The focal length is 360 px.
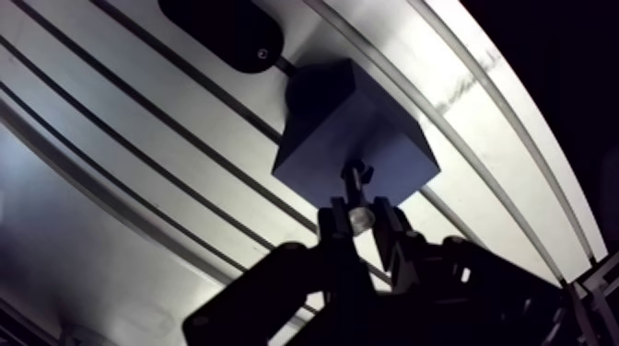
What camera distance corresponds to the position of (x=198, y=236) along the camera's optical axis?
351 millimetres

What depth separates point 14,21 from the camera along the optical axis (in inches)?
9.24

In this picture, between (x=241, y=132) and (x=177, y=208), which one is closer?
(x=241, y=132)

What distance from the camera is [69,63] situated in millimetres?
258

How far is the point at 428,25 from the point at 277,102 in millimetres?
127

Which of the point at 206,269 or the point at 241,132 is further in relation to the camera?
the point at 206,269

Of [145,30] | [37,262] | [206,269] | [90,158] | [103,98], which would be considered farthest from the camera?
[37,262]

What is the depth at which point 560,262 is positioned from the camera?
32.8 cm

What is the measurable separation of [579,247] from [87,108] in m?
0.55

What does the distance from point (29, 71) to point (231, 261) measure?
0.30 metres

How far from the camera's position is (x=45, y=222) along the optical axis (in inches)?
14.32

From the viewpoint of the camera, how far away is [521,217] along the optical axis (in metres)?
0.31

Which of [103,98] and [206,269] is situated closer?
[103,98]

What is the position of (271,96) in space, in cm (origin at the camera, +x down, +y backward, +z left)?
(-6.1, -26.3, 1.9)

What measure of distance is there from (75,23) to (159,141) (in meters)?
0.13

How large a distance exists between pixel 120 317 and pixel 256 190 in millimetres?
341

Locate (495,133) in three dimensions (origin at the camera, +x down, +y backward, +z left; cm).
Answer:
(-3.5, -25.6, -16.3)

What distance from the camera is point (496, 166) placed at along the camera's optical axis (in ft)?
0.89

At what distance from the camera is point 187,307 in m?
0.42

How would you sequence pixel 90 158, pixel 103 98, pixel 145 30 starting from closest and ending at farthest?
pixel 145 30
pixel 103 98
pixel 90 158

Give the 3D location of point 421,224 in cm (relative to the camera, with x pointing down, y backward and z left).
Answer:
(4.4, -31.3, -11.7)

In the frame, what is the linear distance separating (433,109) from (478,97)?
0.04m

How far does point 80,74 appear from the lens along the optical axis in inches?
10.38
